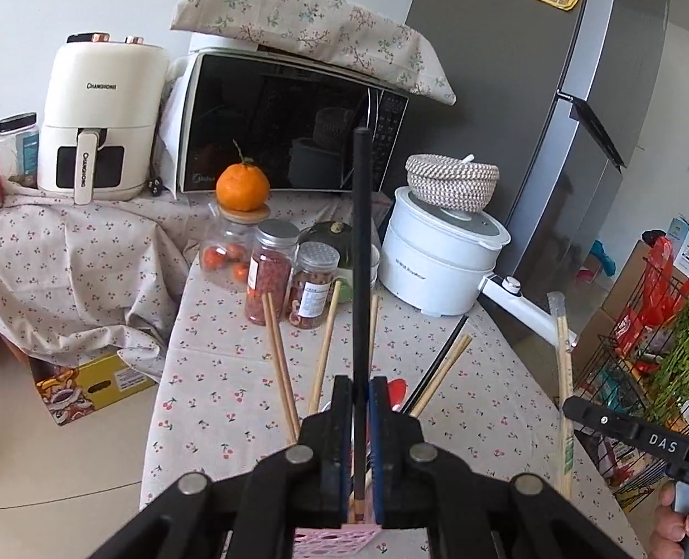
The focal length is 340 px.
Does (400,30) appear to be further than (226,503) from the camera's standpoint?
Yes

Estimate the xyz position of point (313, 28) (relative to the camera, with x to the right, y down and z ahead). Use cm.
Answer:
(-5.6, -41.5, 45.4)

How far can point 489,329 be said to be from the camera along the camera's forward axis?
0.63 meters

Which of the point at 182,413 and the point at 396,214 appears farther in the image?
the point at 396,214

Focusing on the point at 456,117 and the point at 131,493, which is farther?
the point at 456,117

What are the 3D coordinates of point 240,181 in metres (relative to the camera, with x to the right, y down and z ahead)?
(-0.150, -0.142, 0.469)

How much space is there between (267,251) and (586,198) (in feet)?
2.96

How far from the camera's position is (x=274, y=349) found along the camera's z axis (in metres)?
0.23

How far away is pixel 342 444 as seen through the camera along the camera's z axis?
8.1 centimetres

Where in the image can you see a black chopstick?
[361, 262]

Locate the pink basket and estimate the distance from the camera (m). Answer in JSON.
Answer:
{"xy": [336, 542], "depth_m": 0.211}

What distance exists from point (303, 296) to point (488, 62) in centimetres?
71.1

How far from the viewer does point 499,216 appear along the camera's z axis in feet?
2.37

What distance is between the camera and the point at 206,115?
469 millimetres

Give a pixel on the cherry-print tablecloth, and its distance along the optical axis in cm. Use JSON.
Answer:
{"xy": [218, 396], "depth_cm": 36.1}

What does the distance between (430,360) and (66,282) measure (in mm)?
628

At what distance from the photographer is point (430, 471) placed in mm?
67

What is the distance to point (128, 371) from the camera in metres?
0.59

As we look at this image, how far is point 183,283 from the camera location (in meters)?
0.61

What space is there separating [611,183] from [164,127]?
1.33 metres
